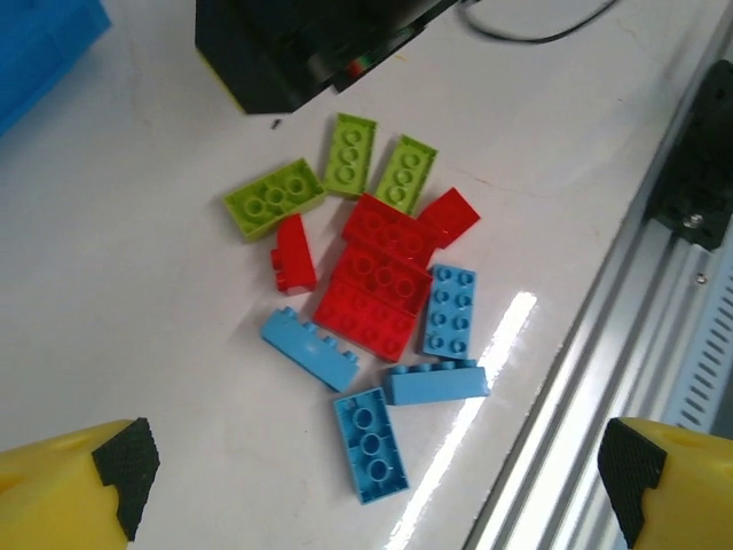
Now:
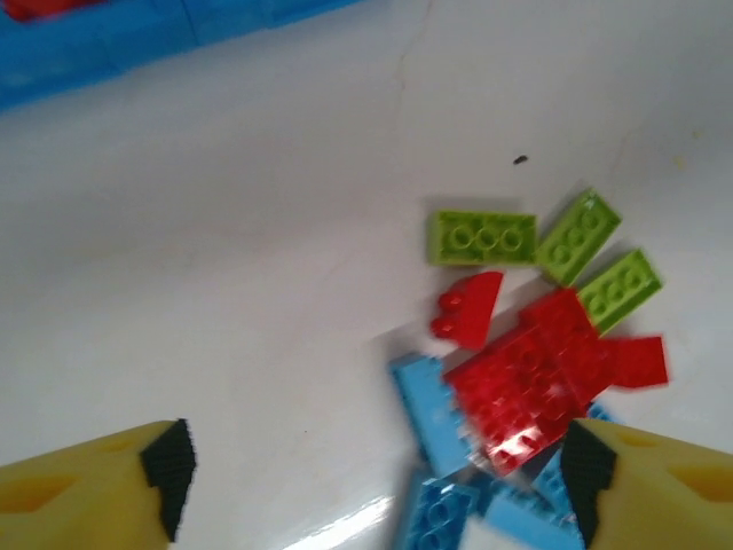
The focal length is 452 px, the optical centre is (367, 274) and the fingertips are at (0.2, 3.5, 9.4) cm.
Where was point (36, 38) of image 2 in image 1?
out of view
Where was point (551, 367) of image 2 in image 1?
[384, 260]
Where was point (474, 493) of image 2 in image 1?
[379, 385]
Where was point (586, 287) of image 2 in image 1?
[380, 185]
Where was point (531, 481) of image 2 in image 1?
[422, 349]
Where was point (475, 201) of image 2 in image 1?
[257, 174]
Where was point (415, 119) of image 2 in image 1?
[171, 140]
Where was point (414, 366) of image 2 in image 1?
[270, 321]
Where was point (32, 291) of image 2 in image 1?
out of view
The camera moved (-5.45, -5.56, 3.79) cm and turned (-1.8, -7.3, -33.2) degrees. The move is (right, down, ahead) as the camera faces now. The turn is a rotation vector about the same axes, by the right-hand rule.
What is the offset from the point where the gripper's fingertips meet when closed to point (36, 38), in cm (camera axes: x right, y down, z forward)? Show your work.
In image 1: out of view, so can't triangulate
Depth ≈ 20.4 cm
Right of the camera ≈ -15.1 cm
Down from the camera ≈ -10.8 cm
Offset = (right, down, depth) - fingertips = (-15.1, -10.8, 20.4) - (0.2, 3.5, 9.4) = (-15.3, -14.3, 11.0) cm
If I closed now, would that point be between the fingertips? no
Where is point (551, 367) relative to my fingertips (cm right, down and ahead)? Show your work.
In image 1: (384, 260)
Lens distortion: small
Corrected for the turn = (384, 260) rotated by (1.8, 7.3, 33.2) degrees = (448, 274)
Shift in x = 448 - 551 = -103 px
Pixels from centre = 448 - 367 = 81 px
Depth = (focal length · move right - pixels from centre · move ahead) / shift = (452 · (-5.45) - 81 · 3.79) / (-103) = (-2463.4 - 306.99) / (-103) = -2770.39 / (-103) = 26.9 cm
Right of the camera ≈ 11.1 cm
Down from the camera ≈ 5.6 cm
Offset = (right, down, depth) - fingertips = (11.1, 5.6, 26.9) - (0.2, 3.5, 9.4) = (10.9, 2.1, 17.5) cm
If I closed now, would that point be between the fingertips? no
